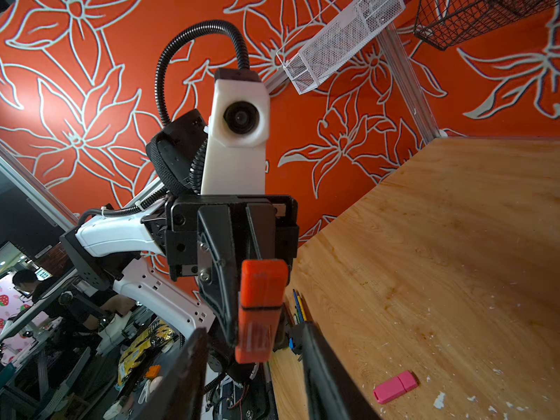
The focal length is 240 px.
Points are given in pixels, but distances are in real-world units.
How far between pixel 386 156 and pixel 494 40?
1.145ft

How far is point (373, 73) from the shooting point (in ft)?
2.40

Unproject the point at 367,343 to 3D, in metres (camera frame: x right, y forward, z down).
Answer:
(0.147, 0.426, 0.213)

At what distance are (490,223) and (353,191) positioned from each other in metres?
0.39

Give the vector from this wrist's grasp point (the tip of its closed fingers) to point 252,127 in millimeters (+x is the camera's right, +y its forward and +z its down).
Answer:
(-9, 53, -98)

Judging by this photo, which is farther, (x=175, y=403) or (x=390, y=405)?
(x=390, y=405)

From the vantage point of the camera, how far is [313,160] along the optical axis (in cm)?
76.7

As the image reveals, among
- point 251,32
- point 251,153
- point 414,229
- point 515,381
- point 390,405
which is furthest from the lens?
point 251,32

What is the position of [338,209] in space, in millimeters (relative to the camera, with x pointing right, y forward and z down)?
(197, 833, -2)

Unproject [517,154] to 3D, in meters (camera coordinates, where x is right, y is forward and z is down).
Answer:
(0.494, 0.548, -0.109)

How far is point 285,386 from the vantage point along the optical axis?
447mm

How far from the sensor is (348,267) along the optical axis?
583mm

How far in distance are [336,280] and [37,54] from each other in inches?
35.58

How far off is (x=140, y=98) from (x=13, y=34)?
31.1 centimetres

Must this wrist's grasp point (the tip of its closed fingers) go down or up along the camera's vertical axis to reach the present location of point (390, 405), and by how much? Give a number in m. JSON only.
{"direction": "down", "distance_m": 0.200}

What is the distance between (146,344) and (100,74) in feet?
2.62

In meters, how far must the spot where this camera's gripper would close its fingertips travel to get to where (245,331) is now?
0.04

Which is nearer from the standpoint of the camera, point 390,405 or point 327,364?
point 327,364

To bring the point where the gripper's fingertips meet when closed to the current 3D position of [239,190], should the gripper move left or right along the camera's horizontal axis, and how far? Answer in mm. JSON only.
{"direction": "left", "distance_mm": 24}

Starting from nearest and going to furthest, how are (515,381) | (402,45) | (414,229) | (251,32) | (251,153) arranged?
(251,153)
(515,381)
(414,229)
(251,32)
(402,45)

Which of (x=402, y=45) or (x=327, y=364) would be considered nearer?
(x=327, y=364)

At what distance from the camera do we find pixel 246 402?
0.45 m

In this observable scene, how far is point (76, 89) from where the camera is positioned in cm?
55.8

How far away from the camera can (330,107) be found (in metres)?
0.73

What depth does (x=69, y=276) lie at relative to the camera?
0.74 metres

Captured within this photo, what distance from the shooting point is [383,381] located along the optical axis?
0.37m

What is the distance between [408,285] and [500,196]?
0.787 ft
